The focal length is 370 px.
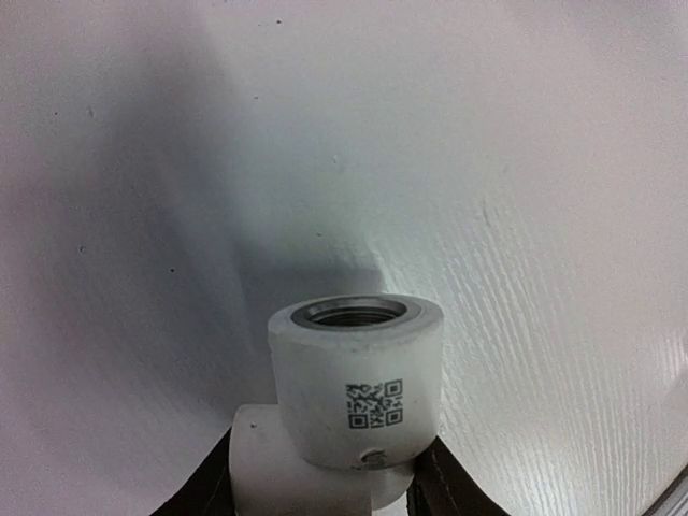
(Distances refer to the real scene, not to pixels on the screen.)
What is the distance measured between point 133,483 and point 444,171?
14.6cm

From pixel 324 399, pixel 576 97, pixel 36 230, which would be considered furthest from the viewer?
pixel 576 97

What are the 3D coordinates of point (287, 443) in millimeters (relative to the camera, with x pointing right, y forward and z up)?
(-10, 70, -41)

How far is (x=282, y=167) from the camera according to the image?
0.098m

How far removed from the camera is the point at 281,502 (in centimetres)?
6.4

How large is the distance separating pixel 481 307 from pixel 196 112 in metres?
0.103

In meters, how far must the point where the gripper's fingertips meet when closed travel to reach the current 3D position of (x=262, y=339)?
0.035

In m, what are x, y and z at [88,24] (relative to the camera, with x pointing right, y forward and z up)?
(-0.081, 0.085, 0.075)

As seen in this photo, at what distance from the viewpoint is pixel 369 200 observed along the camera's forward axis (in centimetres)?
10.1

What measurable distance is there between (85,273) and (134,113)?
49 mm

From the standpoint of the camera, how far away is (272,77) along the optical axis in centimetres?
9.5

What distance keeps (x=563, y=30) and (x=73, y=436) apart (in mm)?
237

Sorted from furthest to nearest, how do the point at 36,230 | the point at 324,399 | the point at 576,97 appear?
1. the point at 576,97
2. the point at 36,230
3. the point at 324,399

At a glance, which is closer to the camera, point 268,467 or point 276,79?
point 268,467

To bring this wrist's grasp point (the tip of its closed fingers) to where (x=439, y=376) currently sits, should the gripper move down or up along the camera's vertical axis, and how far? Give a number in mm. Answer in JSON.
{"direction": "up", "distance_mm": 27}

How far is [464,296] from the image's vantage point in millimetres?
107

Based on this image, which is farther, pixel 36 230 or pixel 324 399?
pixel 36 230

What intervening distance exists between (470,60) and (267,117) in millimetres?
68

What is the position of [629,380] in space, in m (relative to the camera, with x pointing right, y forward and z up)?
(0.135, 0.123, -0.059)

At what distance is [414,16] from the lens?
10.0 centimetres

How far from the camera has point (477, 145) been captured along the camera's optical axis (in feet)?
0.344

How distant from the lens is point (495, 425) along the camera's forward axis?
0.369 ft

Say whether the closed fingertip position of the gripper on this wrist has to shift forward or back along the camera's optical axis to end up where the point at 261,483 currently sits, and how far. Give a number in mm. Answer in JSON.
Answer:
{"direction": "back", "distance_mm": 28}

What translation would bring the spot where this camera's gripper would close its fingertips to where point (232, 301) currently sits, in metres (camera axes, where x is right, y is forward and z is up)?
(-0.028, 0.004, 0.038)

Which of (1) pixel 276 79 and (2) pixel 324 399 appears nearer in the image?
(2) pixel 324 399

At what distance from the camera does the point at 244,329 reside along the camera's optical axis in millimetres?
99

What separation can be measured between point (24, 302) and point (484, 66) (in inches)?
6.69
